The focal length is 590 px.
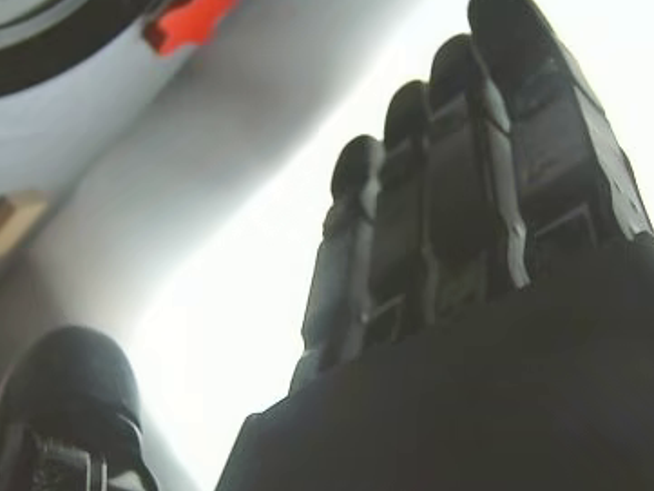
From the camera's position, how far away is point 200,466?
1.742 feet

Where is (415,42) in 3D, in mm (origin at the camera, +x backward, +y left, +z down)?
(-396, -59, -136)

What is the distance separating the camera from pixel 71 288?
509 mm

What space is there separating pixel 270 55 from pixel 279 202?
105mm

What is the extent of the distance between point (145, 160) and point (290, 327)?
0.169 meters

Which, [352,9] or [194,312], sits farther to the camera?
[194,312]

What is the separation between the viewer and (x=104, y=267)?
0.495 meters

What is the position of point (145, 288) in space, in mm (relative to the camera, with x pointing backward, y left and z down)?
(-494, 147, 35)

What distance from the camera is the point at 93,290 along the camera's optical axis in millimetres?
505

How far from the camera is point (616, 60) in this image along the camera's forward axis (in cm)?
36.7

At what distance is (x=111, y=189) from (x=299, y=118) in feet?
0.526

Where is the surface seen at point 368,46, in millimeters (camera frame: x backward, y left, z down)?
(-402, -28, -135)

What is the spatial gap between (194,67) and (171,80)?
1.9cm

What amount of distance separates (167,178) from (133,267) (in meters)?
0.082

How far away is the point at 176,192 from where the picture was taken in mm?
463

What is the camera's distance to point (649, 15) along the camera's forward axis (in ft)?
1.161

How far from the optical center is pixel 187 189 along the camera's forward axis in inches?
18.11

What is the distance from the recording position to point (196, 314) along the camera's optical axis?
491 mm

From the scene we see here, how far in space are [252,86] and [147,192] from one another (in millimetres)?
119
